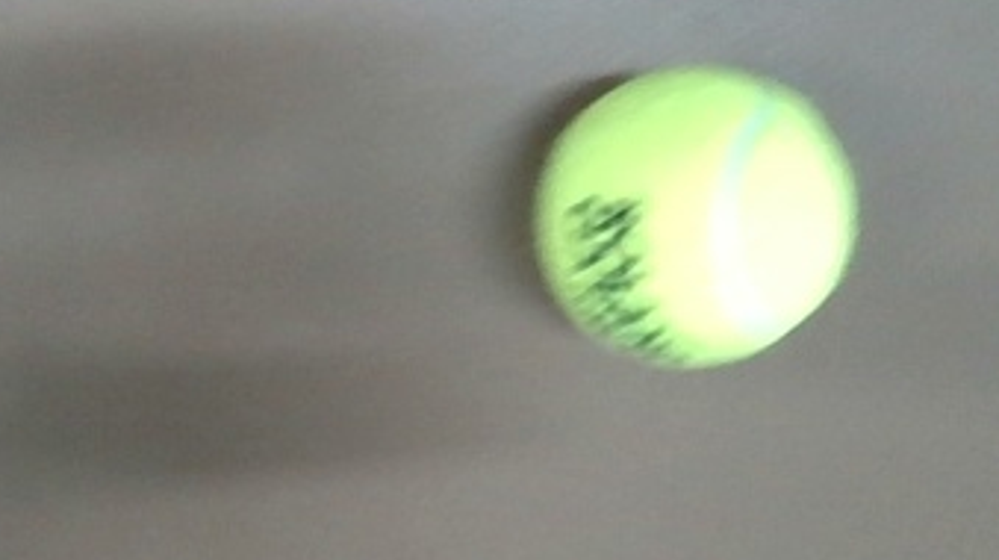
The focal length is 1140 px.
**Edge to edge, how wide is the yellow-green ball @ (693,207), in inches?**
About 2.9 in

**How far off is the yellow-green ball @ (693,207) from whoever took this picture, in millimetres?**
About 262 mm

